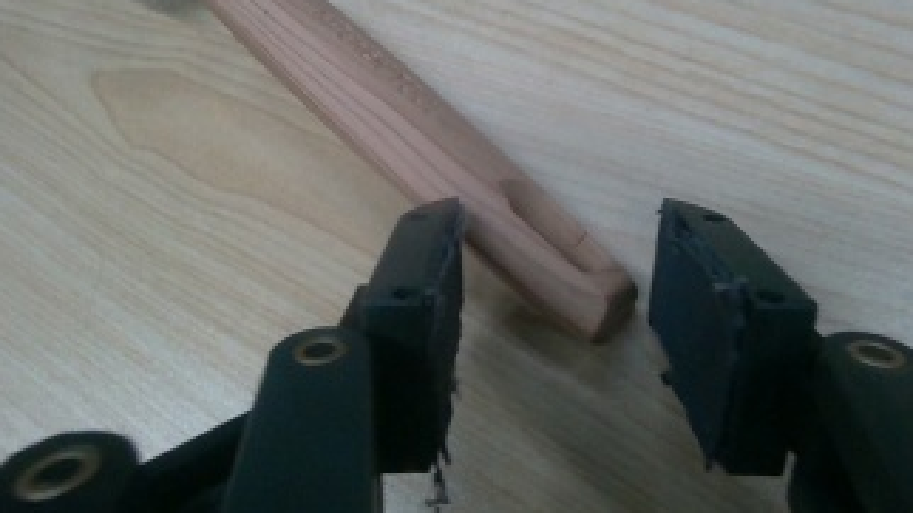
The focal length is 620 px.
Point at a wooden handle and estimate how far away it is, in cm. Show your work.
Pixel: (341, 75)
Endpoints: (385, 171), (445, 103)
Apparent span = sqrt((445 - 385)^2 + (171 - 103)^2) = 91 px
Physical span: about 1.9 cm
Depth = focal length * physical span / apparent span = 620 * 1.9 / 91 = 12.9 cm
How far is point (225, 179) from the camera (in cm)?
14.4
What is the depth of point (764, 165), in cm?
12.0
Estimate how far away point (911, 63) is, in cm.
12.4
